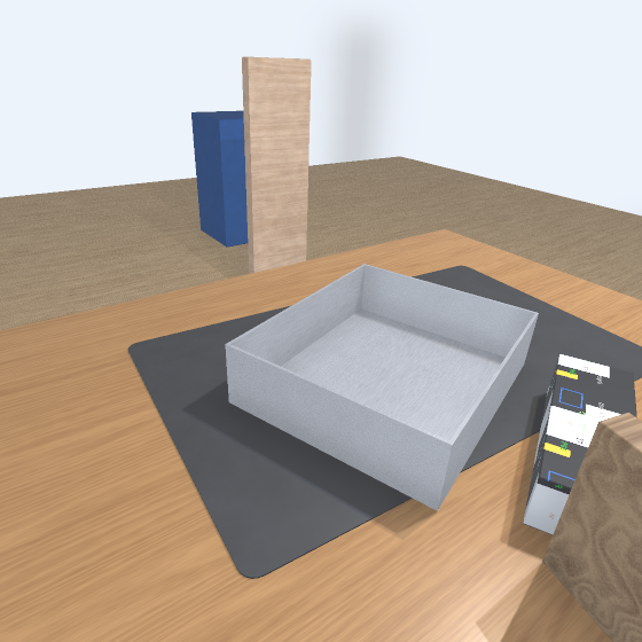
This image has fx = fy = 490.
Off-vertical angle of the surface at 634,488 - 0°
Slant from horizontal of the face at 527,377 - 0°
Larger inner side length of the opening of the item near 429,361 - 0.31 m
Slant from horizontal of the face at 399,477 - 90°
